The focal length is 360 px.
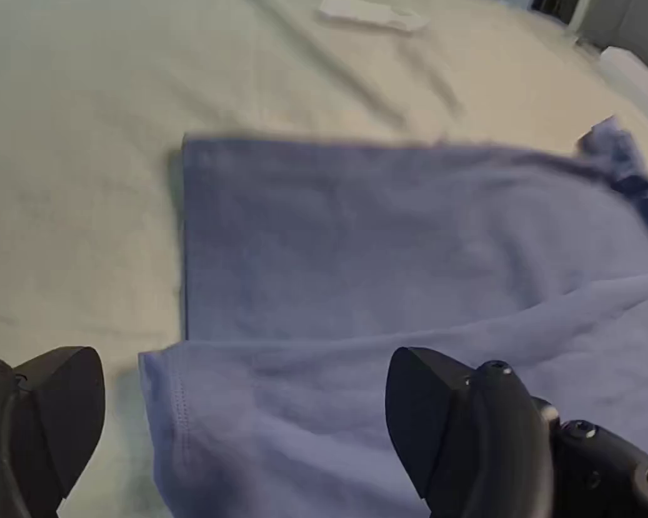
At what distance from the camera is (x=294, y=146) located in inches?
9.54

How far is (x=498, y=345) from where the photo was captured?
0.646ft

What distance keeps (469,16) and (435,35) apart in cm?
22.9

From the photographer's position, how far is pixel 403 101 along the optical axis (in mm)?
310

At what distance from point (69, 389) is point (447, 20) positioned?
67.9 centimetres

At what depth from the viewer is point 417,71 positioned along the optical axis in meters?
0.356

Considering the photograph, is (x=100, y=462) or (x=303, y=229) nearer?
(x=100, y=462)

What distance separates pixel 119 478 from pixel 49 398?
88 mm

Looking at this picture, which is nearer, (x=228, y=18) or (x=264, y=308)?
(x=264, y=308)

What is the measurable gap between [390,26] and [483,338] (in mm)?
431

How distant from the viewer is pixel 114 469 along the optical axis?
0.121 meters

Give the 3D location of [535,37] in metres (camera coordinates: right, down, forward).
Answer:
(0.509, -0.454, 0.613)

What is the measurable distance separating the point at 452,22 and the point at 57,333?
683mm

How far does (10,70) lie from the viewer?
0.230 meters

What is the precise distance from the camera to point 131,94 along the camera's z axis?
0.788ft

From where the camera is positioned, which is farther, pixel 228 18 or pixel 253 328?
pixel 228 18

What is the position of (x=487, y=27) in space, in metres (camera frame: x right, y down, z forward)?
(0.341, -0.419, 0.548)

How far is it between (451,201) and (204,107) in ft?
0.664

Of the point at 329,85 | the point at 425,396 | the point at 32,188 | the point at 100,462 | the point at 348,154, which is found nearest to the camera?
the point at 425,396

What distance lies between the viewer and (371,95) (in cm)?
30.3

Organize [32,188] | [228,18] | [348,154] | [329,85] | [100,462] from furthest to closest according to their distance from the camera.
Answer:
[228,18], [329,85], [348,154], [32,188], [100,462]

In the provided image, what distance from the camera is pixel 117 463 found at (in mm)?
123

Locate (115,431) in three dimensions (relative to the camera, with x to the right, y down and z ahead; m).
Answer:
(-0.087, 0.082, 0.130)
